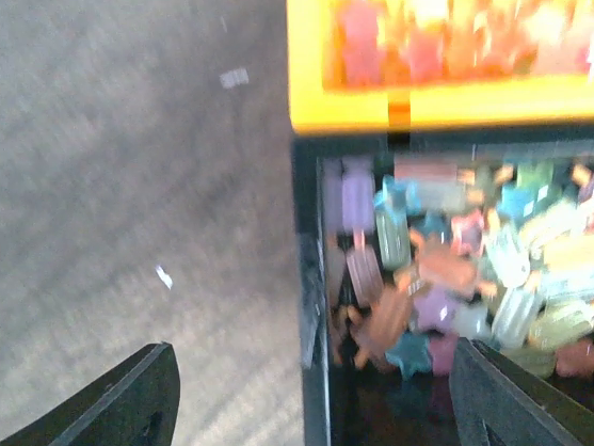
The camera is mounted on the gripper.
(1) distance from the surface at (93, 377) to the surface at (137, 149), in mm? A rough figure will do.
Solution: approximately 137 millimetres
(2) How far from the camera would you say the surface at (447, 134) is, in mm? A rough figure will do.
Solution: approximately 127 millimetres
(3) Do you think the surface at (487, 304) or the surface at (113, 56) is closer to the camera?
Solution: the surface at (487, 304)
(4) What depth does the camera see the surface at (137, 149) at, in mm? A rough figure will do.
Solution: approximately 235 millimetres
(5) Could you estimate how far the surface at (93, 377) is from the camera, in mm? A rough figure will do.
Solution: approximately 252 millimetres
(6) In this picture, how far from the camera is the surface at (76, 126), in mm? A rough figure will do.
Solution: approximately 242 millimetres
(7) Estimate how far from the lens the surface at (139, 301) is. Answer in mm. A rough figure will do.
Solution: approximately 242 millimetres
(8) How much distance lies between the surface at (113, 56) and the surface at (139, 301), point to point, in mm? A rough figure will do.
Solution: approximately 139 millimetres
